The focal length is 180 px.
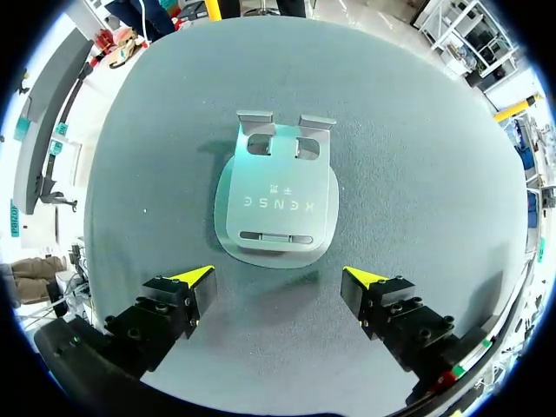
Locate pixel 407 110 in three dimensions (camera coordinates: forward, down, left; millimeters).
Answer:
(134, -94, -128)

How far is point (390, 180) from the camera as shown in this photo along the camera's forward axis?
12.7 cm

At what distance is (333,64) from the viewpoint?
0.14m

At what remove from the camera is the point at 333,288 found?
120mm

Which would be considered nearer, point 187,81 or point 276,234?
point 276,234

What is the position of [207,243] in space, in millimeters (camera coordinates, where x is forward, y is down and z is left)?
(120, 28, 51)

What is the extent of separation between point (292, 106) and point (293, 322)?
166 mm

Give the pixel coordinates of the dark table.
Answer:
(417, 174)

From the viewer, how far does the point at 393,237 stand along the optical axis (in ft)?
0.41

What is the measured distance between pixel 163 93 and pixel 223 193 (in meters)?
0.12

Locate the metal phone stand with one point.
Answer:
(276, 205)

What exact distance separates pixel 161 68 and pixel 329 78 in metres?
0.18

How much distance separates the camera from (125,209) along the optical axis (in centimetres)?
11.9

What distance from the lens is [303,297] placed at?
0.390 ft

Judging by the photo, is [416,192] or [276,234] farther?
[416,192]

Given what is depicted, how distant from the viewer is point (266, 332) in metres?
0.12

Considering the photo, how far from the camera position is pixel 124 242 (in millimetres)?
117

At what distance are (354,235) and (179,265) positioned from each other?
0.13 m
